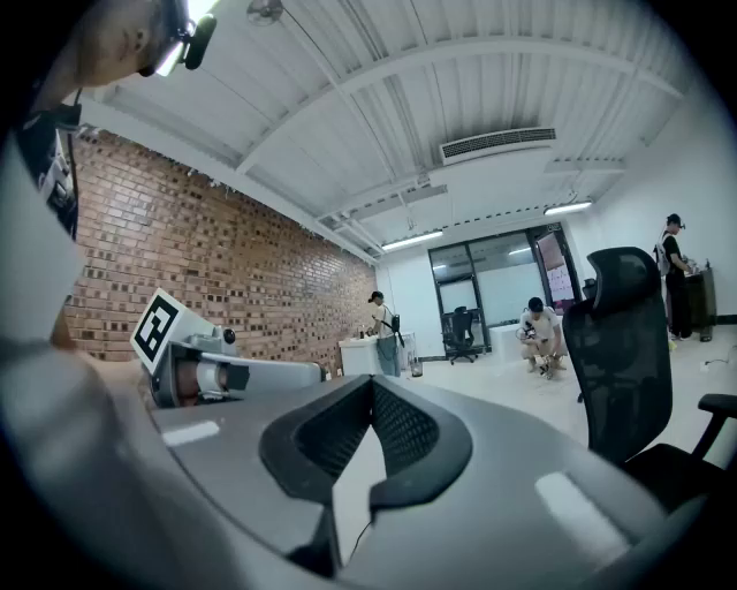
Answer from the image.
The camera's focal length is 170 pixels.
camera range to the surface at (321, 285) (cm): 233.4
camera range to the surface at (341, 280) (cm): 279.5
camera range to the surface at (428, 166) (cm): 180.4
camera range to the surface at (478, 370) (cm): 243.8
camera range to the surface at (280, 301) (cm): 166.6
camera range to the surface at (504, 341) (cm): 242.0
